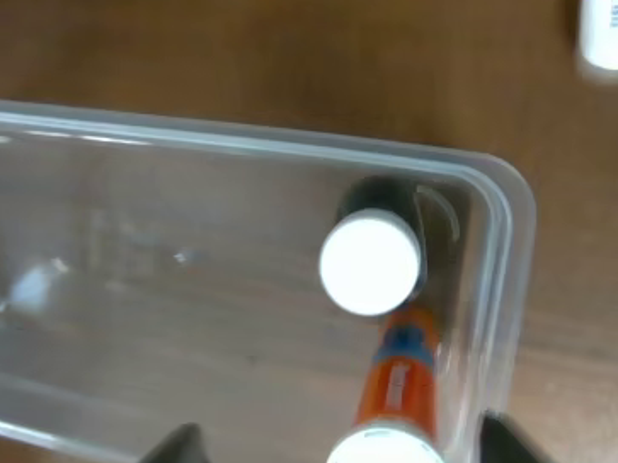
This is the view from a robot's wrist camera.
(1) What side-to-side motion aligns the claw with the container at pixel (63, 297)? Use cm. Return JSON. Positive means right.
Solution: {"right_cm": -15.4}
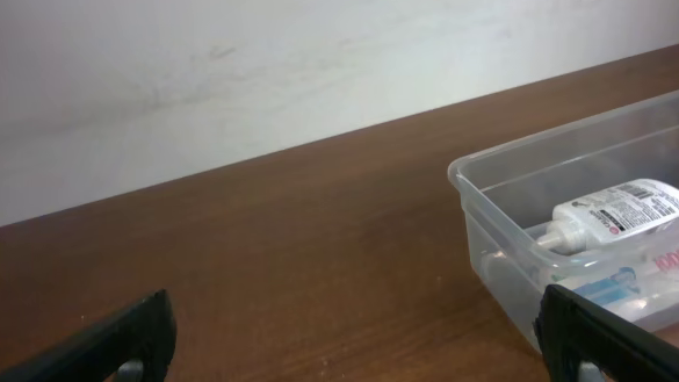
(2) What side-to-side motion aligns the claw with the container at pixel (641, 142)? Use cm. Return JSON. Use signs: + is right.
Solution: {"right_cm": 26.1}
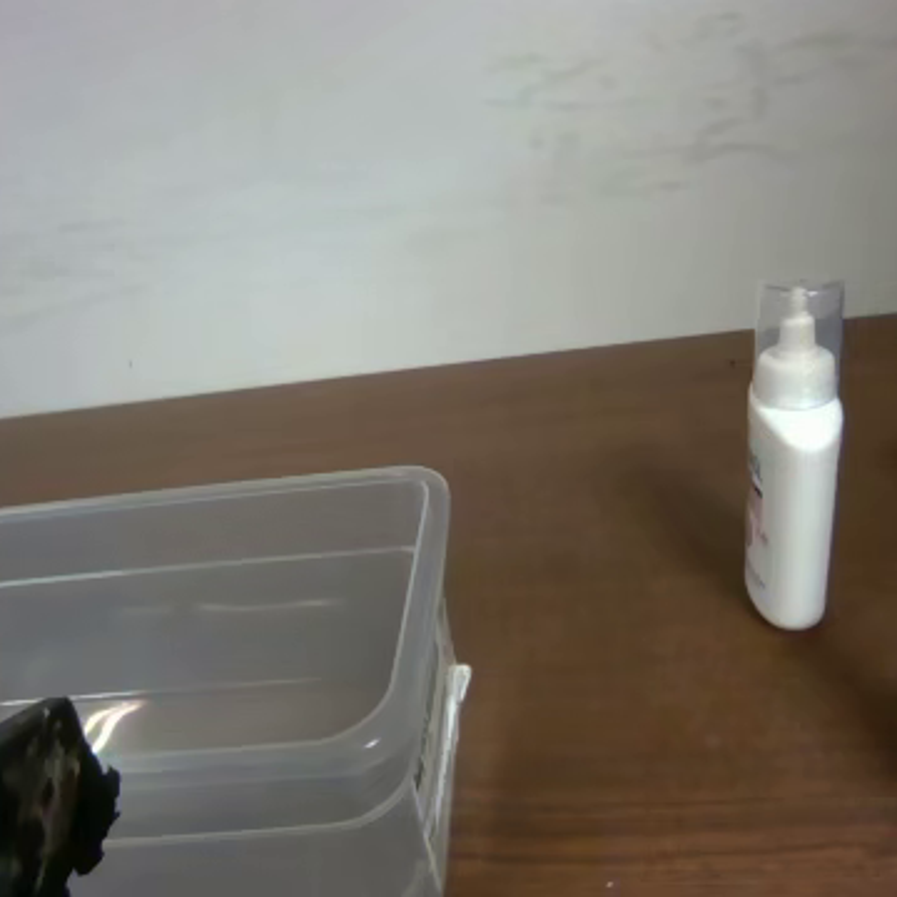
(3) What side-to-side motion aligns the claw with the container at pixel (223, 609)? Use cm. Return JSON. Use signs: + is right.
Solution: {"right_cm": -10.2}
